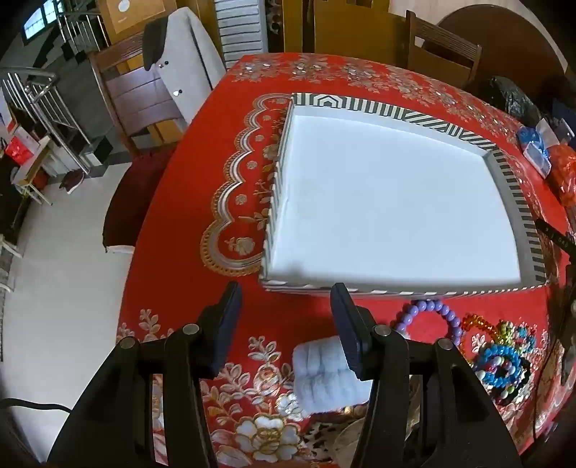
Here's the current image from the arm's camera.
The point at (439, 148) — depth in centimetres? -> 23.4 cm
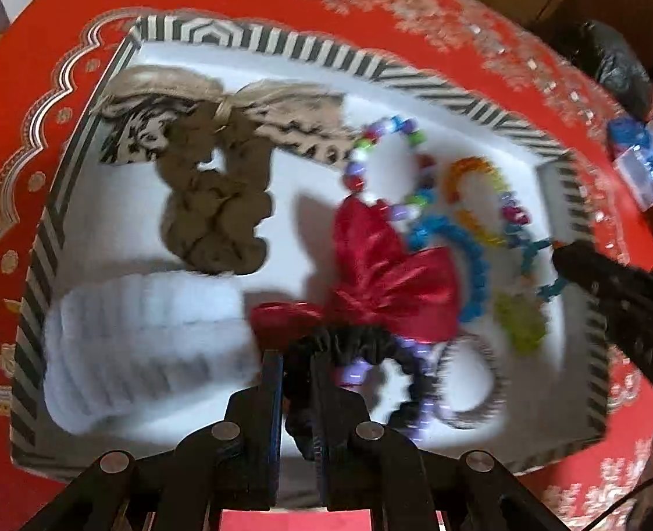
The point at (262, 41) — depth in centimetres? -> 17.4 cm
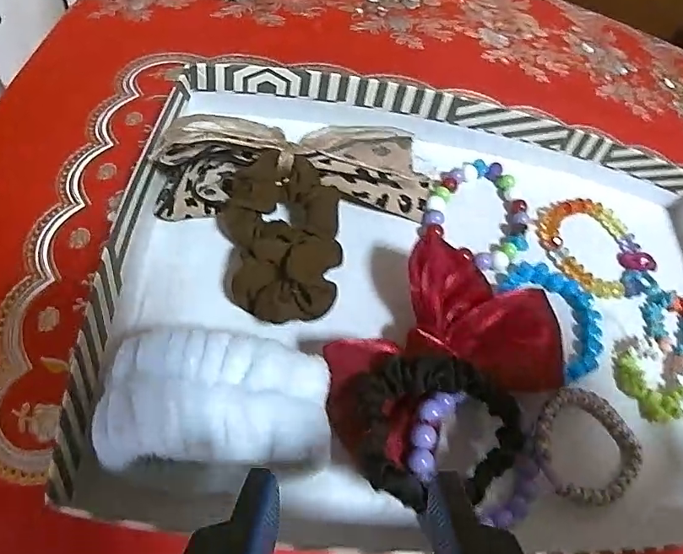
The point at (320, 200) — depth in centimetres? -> 23.2 cm
